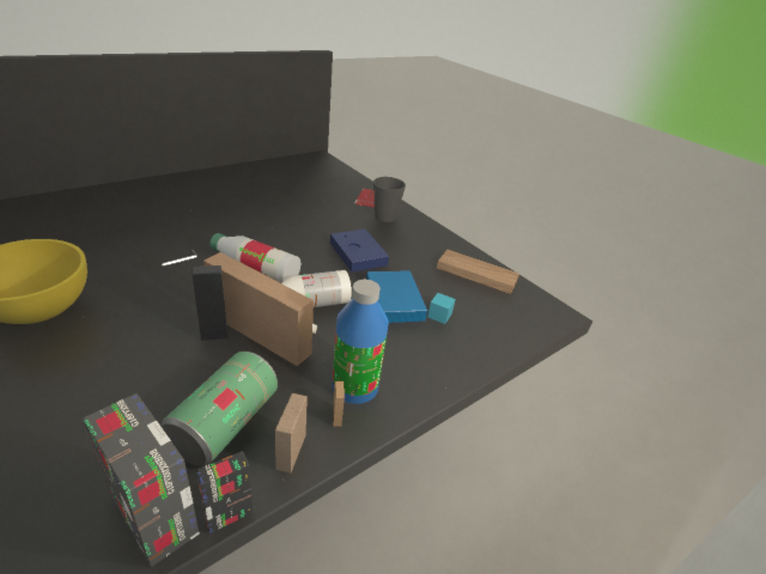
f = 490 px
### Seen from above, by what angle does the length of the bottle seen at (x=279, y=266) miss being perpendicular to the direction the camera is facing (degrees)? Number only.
26

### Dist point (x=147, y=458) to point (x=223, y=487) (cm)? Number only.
7.6

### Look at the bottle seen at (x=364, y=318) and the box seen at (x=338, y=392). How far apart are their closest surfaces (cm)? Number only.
1.4

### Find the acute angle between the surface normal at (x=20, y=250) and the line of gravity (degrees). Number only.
84

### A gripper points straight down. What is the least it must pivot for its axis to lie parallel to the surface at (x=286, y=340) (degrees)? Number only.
0

